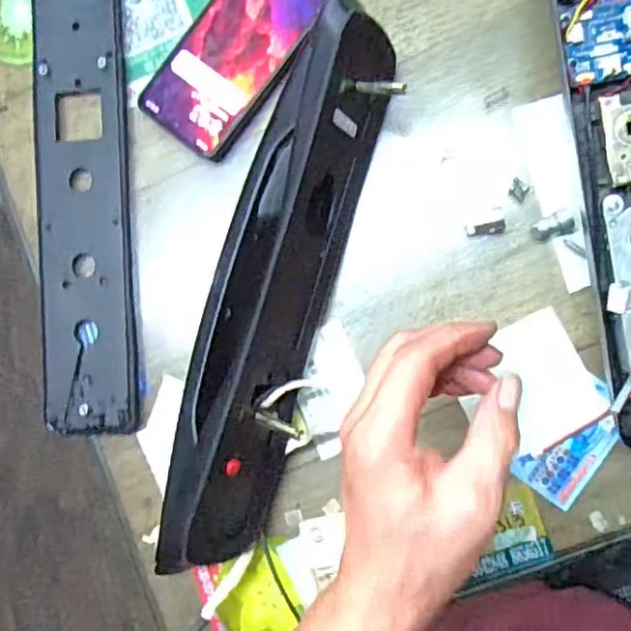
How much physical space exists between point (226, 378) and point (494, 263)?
8.07 inches

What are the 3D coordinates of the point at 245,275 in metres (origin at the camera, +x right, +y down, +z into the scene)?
(-0.047, -0.027, 0.434)

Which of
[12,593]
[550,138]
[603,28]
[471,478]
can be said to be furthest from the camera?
[12,593]

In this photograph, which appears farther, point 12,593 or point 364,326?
point 12,593

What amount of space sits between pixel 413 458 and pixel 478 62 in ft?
1.025

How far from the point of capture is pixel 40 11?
532mm

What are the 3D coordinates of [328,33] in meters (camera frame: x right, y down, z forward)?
(0.008, -0.185, 0.410)

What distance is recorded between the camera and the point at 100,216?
50.6cm

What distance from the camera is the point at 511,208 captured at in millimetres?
448

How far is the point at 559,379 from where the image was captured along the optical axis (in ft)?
1.451

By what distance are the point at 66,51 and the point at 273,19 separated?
0.587ft

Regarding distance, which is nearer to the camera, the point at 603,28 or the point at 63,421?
the point at 603,28

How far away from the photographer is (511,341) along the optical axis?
450 millimetres

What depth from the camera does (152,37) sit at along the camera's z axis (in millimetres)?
513

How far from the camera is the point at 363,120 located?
443 millimetres

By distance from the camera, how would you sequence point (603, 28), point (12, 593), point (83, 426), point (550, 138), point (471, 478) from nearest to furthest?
point (471, 478) → point (603, 28) → point (550, 138) → point (83, 426) → point (12, 593)

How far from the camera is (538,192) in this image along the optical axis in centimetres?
44.0

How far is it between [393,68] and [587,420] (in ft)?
0.933

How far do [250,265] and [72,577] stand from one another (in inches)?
54.22

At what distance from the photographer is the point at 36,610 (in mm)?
1502

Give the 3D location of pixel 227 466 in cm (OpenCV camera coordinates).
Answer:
(-5.6, 9.6, 41.6)

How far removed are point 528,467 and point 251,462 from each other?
19.2 centimetres

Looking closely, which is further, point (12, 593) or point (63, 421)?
point (12, 593)
